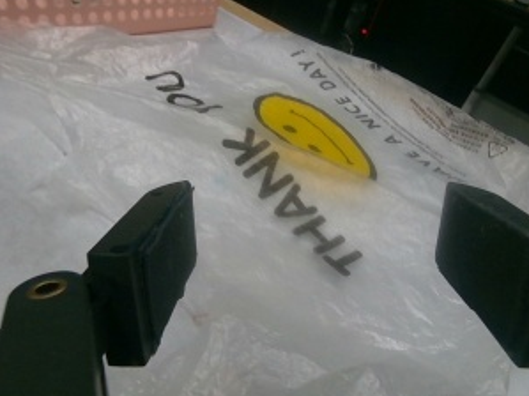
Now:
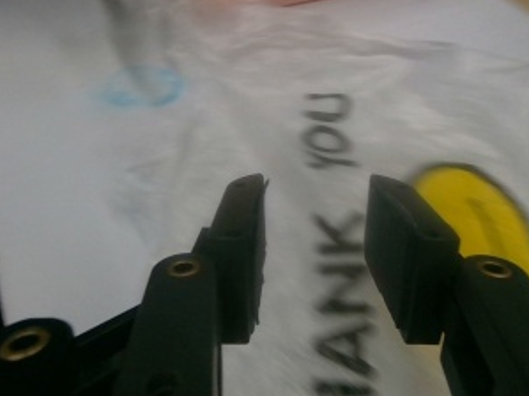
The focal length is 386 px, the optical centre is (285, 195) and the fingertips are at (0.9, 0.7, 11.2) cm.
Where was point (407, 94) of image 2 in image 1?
[208, 64]
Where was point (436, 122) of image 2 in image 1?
[237, 76]
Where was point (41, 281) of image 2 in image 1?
out of view
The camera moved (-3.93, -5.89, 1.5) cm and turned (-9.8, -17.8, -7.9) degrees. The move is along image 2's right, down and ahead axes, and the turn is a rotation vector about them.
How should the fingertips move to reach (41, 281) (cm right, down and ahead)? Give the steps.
In image 1: out of view, so can't triangulate
Estimated depth: about 18.6 cm
Right of the camera: about -11.9 cm
Down from the camera: about 4.2 cm
From the fingertips = (right, down, depth) - fingertips = (-11.9, 4.2, 18.6) - (0.9, 0.7, 11.2) = (-12.8, 3.5, 7.4) cm
Between the fingers? no
